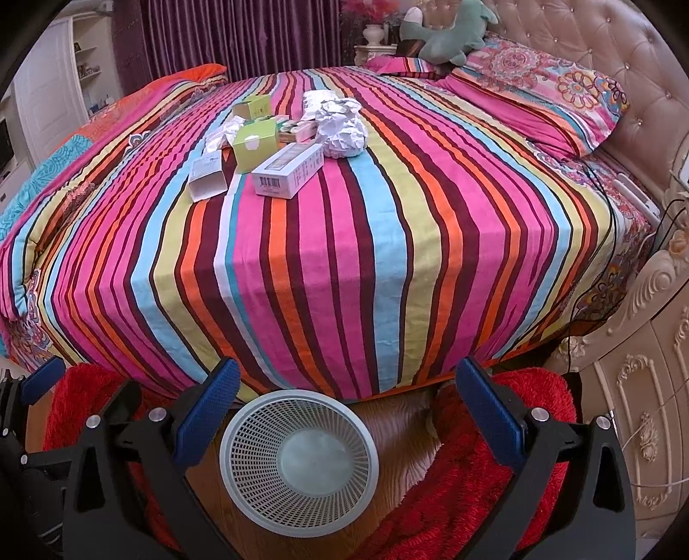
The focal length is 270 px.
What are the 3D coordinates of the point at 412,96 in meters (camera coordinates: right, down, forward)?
(0.182, -0.530, 0.599)

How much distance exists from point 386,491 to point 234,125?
2.591 feet

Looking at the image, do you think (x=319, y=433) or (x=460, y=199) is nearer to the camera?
(x=460, y=199)

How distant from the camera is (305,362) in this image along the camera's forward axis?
0.326m

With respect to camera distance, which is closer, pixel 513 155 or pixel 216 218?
pixel 216 218

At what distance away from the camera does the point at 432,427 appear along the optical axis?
52.4 cm

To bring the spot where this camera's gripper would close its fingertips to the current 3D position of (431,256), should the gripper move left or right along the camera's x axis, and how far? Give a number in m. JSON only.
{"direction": "right", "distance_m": 0.079}

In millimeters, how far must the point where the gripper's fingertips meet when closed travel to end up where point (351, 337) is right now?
181

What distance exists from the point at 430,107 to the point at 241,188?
0.516 metres

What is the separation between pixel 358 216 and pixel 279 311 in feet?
0.408

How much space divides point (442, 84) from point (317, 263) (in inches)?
38.40

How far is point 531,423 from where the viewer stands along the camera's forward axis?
0.061 metres

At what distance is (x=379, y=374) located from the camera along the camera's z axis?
388mm

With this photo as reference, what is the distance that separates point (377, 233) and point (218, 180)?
0.200 metres

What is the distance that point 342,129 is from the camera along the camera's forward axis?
0.295 m

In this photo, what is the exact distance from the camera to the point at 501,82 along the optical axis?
0.512 meters

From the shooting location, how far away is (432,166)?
0.311m

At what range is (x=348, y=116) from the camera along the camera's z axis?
344mm

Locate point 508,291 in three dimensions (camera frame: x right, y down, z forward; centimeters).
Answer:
(20.9, 1.1, 30.0)

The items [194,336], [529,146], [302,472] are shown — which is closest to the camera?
[194,336]

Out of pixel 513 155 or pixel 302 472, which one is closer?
pixel 513 155

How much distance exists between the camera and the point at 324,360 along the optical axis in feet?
1.074

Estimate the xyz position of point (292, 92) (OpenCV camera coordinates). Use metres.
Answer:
(-0.174, -0.589, 0.649)

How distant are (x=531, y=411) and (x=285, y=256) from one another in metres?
0.217

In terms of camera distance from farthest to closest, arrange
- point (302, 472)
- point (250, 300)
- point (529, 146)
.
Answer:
1. point (302, 472)
2. point (529, 146)
3. point (250, 300)

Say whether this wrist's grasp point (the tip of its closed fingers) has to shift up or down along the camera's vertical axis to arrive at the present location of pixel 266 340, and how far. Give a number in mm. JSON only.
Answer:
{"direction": "down", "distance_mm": 29}

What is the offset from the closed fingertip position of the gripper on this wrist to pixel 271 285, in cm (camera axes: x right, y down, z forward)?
(-7.4, -3.4, 11.3)
